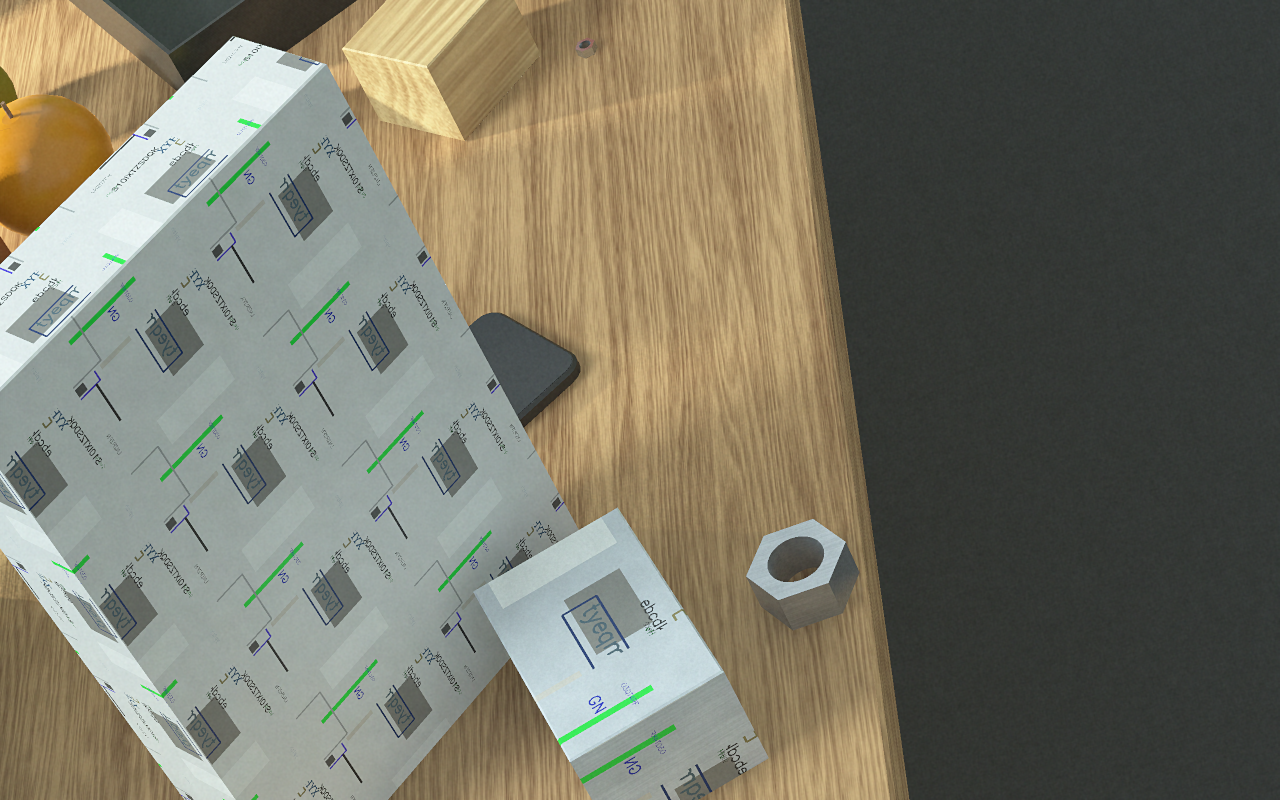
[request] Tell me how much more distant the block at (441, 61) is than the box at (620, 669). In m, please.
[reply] approx. 0.35 meters
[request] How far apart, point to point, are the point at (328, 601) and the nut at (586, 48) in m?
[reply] approx. 0.47 meters
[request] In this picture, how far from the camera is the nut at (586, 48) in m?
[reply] approx. 1.65 meters
